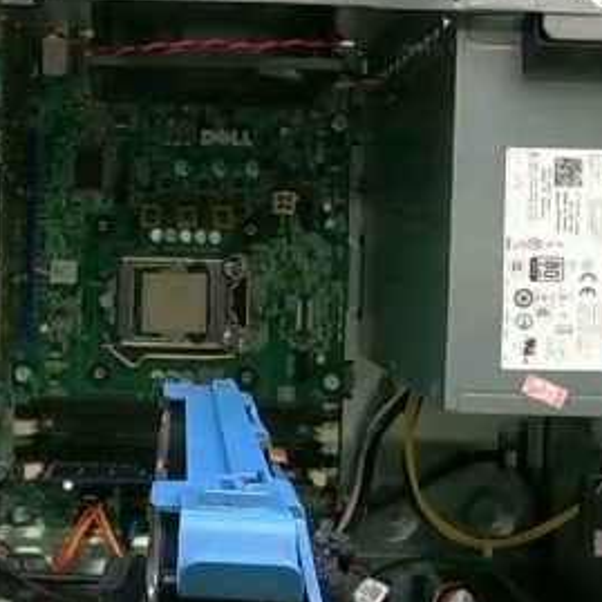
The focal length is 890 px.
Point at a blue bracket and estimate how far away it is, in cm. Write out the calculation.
Pixel: (238, 529)
Edges: (177, 583), (313, 571)
Span in pixels = sqrt((313 - 177)**2 + (583 - 571)**2) = 137 px
Physical span ~ 2.1 cm
Depth = focal length * physical span / span in pixels = 890 * 2.1 / 137 = 13.6 cm
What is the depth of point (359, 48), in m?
0.380
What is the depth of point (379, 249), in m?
0.426
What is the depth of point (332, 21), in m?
0.309
